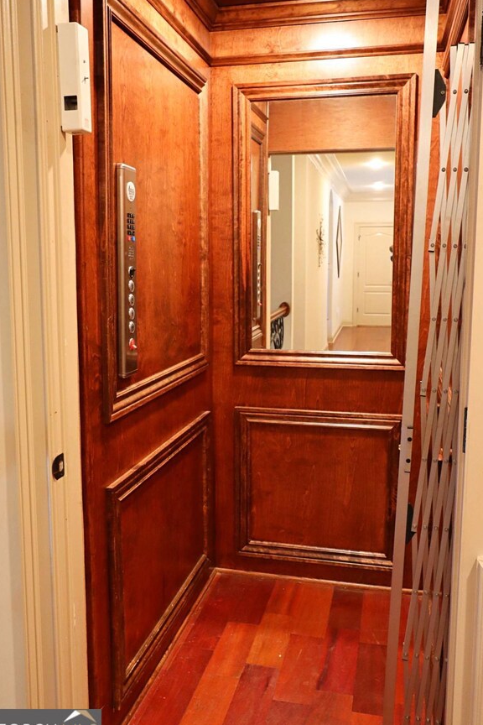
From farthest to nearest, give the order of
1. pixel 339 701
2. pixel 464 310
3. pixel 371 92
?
pixel 371 92, pixel 339 701, pixel 464 310

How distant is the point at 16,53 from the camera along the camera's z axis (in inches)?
52.3

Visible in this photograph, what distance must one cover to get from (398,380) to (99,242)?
5.00 feet

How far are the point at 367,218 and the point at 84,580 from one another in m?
1.83

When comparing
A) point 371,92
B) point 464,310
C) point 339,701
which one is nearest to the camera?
point 464,310

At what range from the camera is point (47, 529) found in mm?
1489

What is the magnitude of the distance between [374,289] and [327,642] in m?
1.46

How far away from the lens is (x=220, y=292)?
2.86 metres

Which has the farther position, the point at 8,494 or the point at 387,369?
the point at 387,369

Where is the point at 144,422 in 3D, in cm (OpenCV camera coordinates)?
(-33, 20, 214)

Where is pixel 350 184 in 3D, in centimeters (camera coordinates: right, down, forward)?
(47, -77, 268)

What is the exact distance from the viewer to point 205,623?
2.62 m

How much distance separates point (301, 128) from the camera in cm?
269

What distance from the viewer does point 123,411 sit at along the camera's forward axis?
191 centimetres

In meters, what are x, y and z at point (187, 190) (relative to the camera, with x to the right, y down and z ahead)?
(-0.21, -0.69, 2.48)

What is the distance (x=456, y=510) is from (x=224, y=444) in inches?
69.0

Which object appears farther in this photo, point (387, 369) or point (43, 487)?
point (387, 369)

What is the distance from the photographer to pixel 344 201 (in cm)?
268

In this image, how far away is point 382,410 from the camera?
2.78m

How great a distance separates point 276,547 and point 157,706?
0.98 m

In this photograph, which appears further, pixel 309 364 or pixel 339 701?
pixel 309 364

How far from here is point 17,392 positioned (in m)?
1.41

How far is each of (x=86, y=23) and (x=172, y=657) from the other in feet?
7.05
